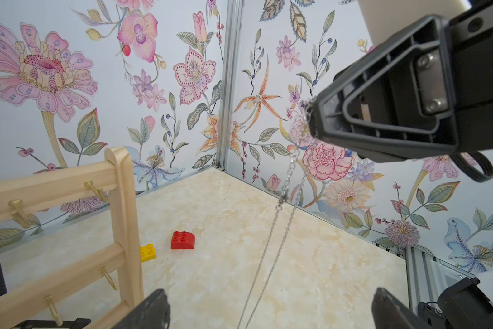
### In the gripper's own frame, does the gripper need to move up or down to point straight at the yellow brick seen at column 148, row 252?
down

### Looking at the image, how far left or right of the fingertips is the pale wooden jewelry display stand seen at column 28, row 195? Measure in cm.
16.6 centimeters left

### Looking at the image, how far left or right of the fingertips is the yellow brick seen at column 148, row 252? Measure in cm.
24.9 centimeters left

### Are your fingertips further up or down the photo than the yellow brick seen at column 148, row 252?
down

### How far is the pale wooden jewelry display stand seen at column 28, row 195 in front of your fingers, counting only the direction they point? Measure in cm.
6.1 centimeters

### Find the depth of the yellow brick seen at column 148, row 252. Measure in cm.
42.5 centimeters

